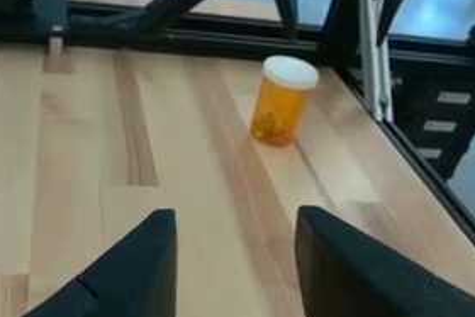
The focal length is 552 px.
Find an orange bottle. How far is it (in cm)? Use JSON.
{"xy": [282, 101], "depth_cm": 44.6}
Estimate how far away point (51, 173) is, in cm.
38.7
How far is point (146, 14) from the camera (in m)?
0.56
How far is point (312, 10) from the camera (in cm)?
64.7
